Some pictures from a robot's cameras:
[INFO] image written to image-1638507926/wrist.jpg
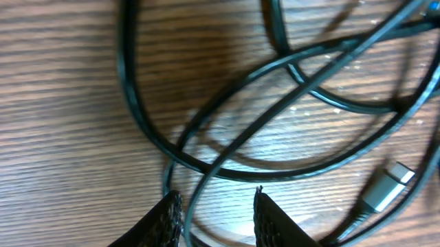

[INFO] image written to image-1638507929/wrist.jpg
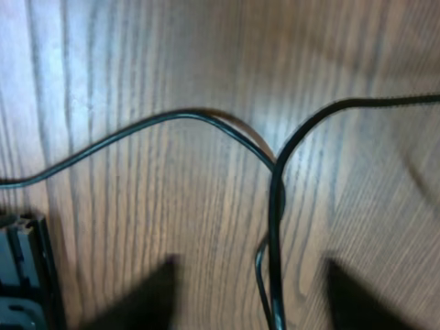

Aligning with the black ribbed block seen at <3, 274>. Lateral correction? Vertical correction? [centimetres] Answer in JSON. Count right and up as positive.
{"right_cm": -17.7, "up_cm": -8.8}
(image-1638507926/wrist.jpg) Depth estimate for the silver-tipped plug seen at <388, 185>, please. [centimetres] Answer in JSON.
{"value_cm": 11.2}
